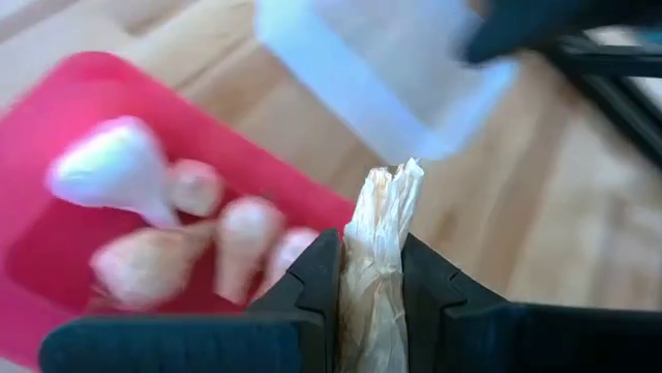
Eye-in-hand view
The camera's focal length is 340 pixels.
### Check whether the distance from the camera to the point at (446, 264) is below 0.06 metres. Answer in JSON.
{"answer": false}

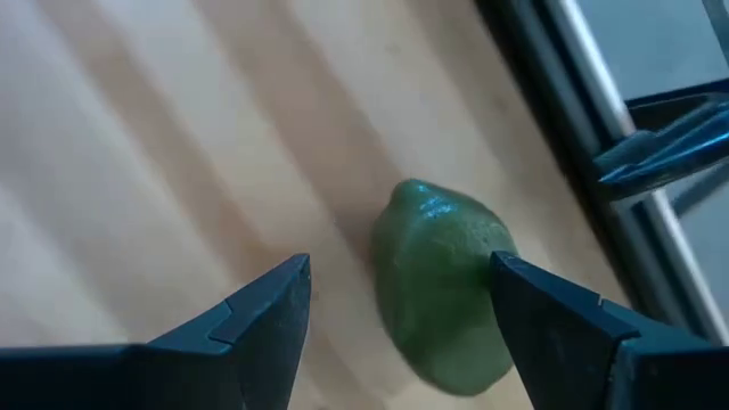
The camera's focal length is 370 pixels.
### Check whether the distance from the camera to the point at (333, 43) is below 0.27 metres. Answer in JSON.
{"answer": true}

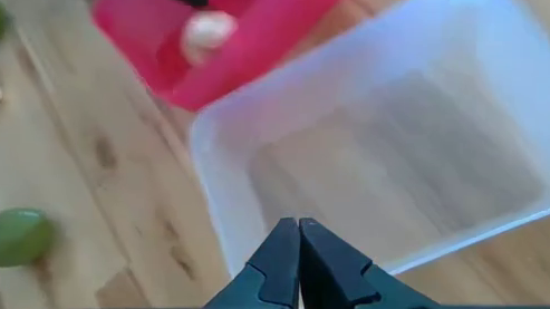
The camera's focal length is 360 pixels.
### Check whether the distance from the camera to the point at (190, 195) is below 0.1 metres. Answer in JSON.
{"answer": false}

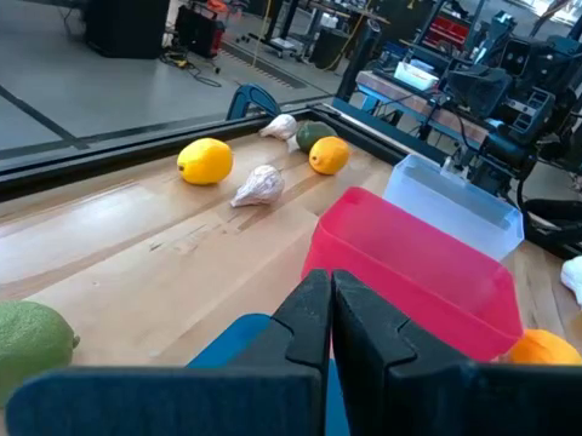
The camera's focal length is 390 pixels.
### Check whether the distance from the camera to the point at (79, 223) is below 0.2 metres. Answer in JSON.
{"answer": false}

